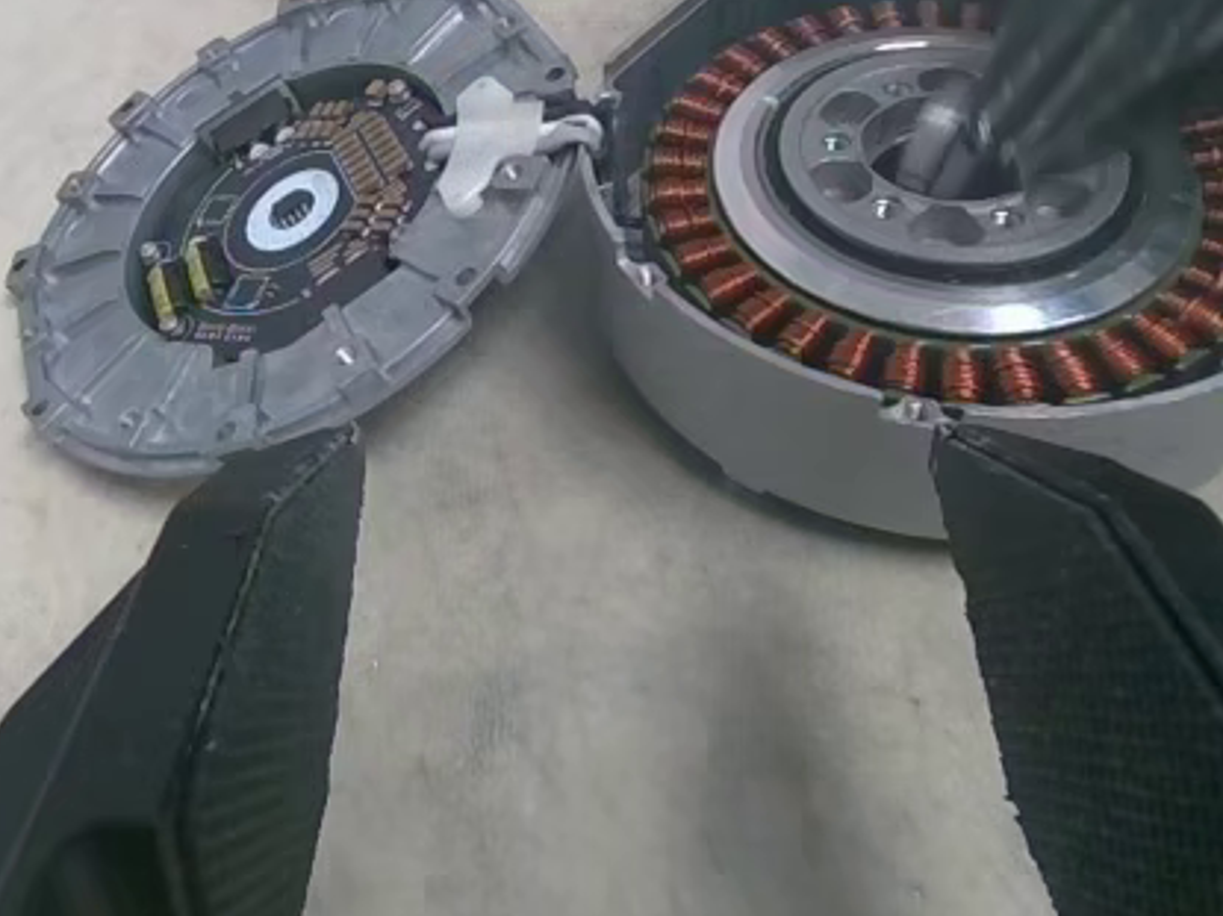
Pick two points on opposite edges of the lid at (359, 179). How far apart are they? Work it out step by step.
True size ~ 8.0 cm
Edges: (25, 402), (557, 48)
Apparent size = sqrt((557 - 25)**2 + (402 - 48)**2) = 639 px
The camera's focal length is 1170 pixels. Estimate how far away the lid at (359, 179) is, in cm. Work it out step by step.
Distance = focal length * true size / apparent size = 1170 * 8.0 / 639 = 14.6 cm
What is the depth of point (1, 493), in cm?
14.3
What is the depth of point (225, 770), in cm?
6.4
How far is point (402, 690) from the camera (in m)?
0.117
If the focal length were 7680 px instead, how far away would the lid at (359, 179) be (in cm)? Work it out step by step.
Distance = focal length * true size / apparent size = 7680 * 8.0 / 639 = 96.2 cm
